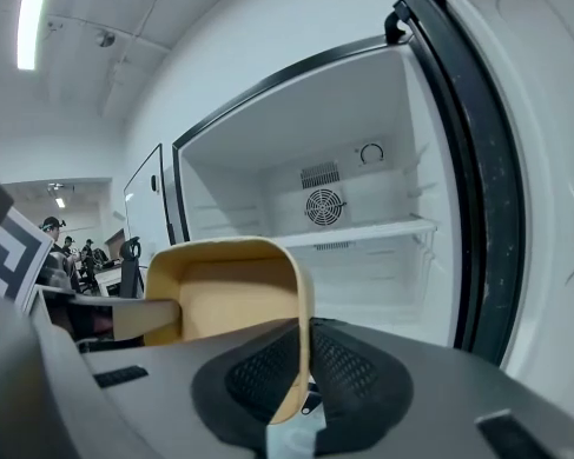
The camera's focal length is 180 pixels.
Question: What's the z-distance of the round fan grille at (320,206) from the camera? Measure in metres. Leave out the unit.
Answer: 0.392

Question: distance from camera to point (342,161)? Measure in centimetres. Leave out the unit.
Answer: 35.7

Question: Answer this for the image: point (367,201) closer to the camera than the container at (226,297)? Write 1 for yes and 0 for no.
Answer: 0

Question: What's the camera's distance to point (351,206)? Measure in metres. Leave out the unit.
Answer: 0.360

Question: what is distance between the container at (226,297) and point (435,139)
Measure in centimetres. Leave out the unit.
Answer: 24.1

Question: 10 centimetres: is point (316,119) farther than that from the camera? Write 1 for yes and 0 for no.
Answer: 1

